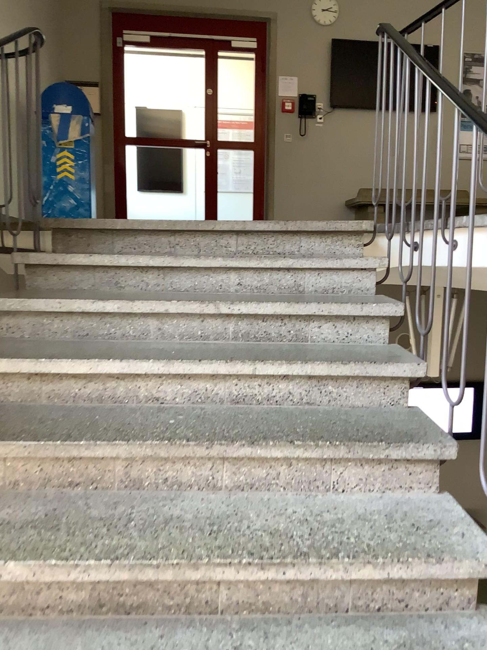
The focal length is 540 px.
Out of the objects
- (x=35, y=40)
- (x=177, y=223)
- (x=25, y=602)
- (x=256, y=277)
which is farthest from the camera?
(x=35, y=40)

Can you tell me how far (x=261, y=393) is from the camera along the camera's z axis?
1.82 meters

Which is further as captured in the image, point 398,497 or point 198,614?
point 398,497

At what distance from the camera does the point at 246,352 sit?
1.91 metres

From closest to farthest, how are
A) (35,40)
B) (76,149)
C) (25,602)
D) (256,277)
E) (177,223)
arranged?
(25,602), (256,277), (177,223), (35,40), (76,149)

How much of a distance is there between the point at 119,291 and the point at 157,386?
0.60 m

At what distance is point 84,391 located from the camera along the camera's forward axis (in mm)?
1847

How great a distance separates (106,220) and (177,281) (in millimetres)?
609

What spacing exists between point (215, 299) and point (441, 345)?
95cm

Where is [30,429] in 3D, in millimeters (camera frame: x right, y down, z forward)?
(-621, 326, 1582)

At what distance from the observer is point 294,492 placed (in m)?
1.52

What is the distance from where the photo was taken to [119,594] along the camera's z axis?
126cm

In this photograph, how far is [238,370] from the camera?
179 cm

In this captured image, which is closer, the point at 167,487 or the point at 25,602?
the point at 25,602

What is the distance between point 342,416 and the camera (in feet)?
5.38

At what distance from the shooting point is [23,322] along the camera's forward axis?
212 cm

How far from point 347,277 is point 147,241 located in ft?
3.20

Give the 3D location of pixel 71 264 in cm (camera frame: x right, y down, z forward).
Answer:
(-79, -25, 248)

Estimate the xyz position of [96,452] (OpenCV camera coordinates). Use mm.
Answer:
(-412, 377, 1521)

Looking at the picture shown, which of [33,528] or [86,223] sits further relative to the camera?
[86,223]

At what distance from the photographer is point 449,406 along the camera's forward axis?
1.62 meters

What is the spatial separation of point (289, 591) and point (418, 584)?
12.0 inches

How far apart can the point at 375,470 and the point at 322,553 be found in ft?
1.22
